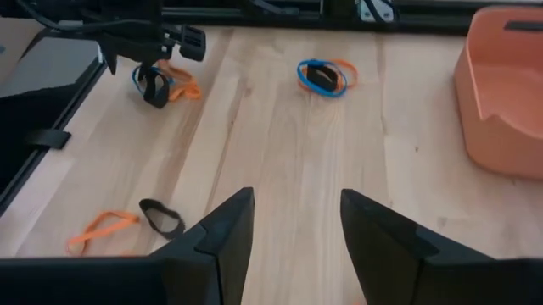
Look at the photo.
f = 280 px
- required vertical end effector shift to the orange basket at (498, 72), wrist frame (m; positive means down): -0.029
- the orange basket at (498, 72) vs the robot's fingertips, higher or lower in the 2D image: higher
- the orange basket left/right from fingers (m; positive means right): +0.301
